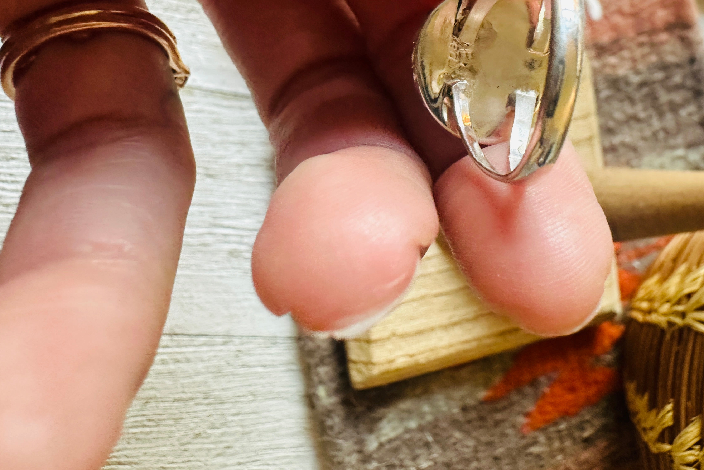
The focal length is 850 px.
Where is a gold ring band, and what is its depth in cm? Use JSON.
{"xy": [82, 23], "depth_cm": 10.0}
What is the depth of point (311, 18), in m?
0.108
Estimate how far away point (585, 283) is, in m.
0.086
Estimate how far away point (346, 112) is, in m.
0.096
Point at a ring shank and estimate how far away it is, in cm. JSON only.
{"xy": [555, 75], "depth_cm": 7.8}
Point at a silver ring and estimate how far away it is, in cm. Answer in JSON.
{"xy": [505, 67], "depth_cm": 9.5}
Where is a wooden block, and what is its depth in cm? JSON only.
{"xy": [453, 302], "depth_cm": 13.4}
